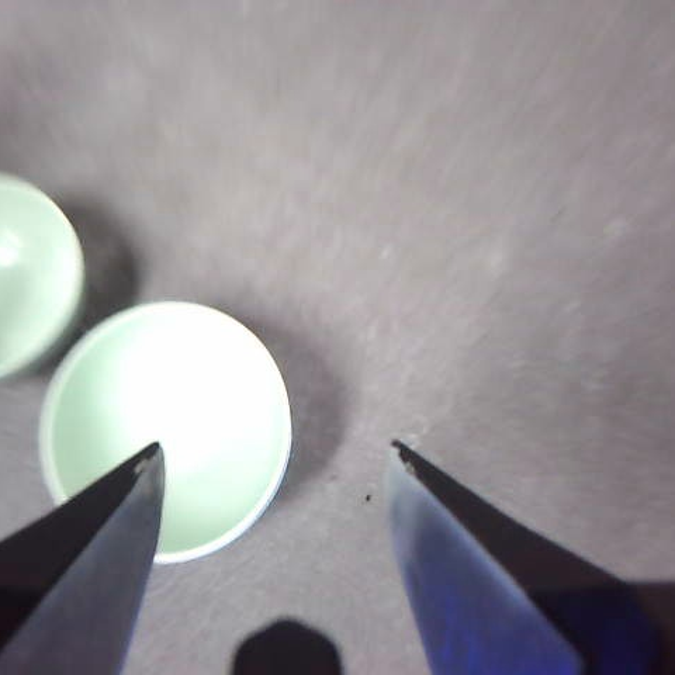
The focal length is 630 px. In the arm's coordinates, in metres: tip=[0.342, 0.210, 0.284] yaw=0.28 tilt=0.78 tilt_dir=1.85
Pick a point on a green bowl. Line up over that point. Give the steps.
Green bowl: at (173, 373)
Going straight down, the gripper lands at: (272, 555)
Offset right in the image ≈ -0.065 m
Offset up in the image ≈ 0.110 m
Image right, in the arm's axes = (cos(yaw), sin(yaw)) = (cos(0.28), sin(0.28)) = (0.961, 0.276)
Image up, in the arm's axes = (-sin(yaw), cos(yaw)) = (-0.276, 0.961)
Move = offset right · image right + offset up · image up = -0.065 · (0.961, 0.276) + 0.110 · (-0.276, 0.961) = (-0.093, 0.088) m
Goal = tip + move = (0.342, 0.210) + (-0.093, 0.088) = (0.249, 0.298) m
Length of the move = √((-0.093)² + 0.088²) = 0.128 m
Lined up before moving (within 0.02 m)? 0.128 ≥ 0.02, so no
